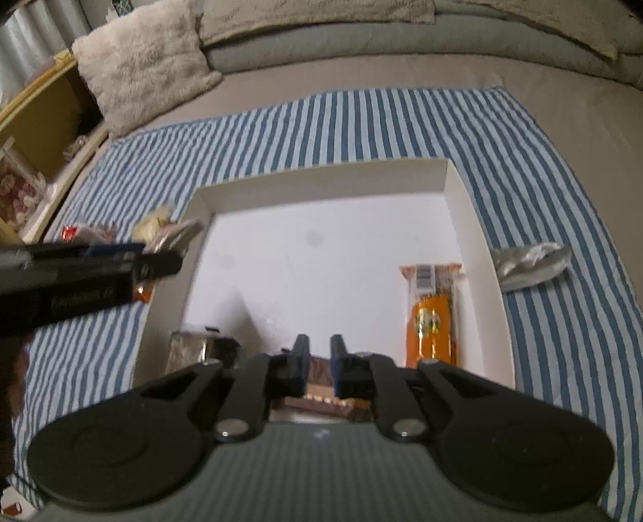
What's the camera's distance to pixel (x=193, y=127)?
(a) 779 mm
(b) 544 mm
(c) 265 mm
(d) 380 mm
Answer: b
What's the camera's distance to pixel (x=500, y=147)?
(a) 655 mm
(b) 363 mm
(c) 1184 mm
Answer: b
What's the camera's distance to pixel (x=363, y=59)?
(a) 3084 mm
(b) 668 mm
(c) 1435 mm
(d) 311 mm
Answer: b
